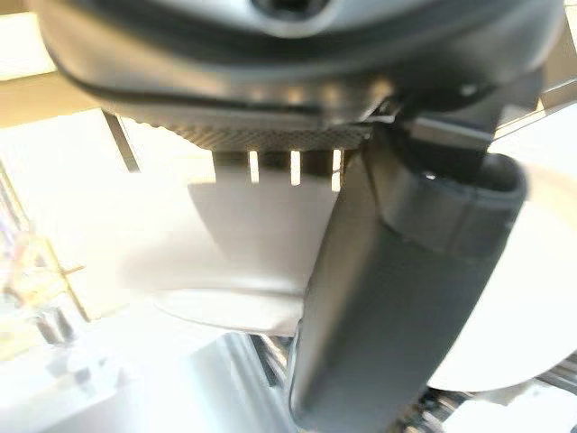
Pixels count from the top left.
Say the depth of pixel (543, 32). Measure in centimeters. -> The depth is 4.1 cm.
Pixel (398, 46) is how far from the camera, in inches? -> Looks like 1.6 in.
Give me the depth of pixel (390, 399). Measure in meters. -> Approximately 0.070 m.
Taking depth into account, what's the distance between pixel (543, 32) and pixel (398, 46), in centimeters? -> Estimated: 2.2 cm.
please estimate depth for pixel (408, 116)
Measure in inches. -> 1.9 in or so.
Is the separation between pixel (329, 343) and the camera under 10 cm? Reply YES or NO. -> YES
